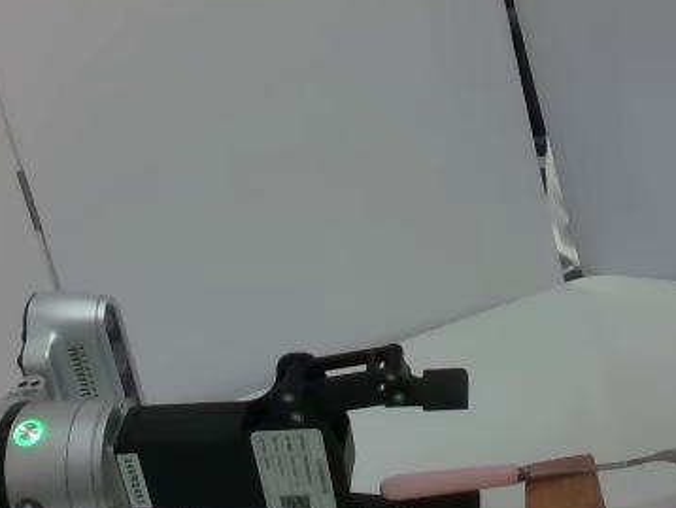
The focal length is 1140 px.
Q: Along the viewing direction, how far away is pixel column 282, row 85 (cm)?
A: approximately 87.4 cm
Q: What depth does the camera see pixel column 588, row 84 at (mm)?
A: approximately 900 mm
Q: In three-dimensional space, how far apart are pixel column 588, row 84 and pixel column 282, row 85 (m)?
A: approximately 0.239 m
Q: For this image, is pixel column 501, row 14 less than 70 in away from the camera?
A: yes
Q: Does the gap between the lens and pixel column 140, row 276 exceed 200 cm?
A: no
